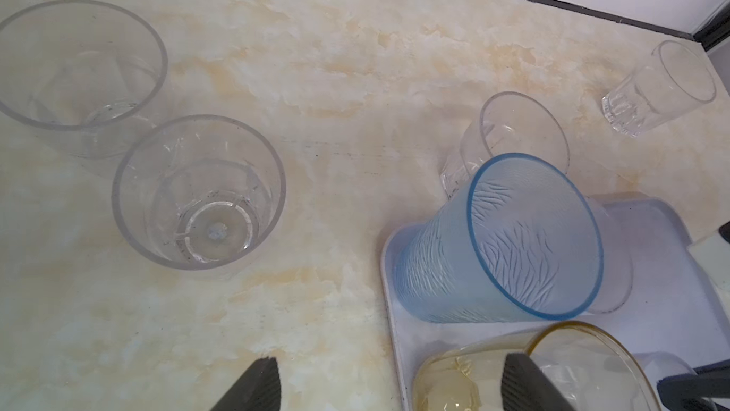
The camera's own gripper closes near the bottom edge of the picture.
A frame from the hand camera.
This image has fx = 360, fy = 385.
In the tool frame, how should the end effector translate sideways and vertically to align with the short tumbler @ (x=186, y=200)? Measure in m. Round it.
0.15 meters left; 0.04 meters down
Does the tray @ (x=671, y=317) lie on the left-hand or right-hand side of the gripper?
right
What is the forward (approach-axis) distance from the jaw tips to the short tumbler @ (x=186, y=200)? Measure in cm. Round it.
17 centimeters
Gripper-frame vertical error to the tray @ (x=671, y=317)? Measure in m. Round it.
0.20 meters down
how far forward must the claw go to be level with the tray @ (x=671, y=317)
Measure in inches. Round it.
8 inches
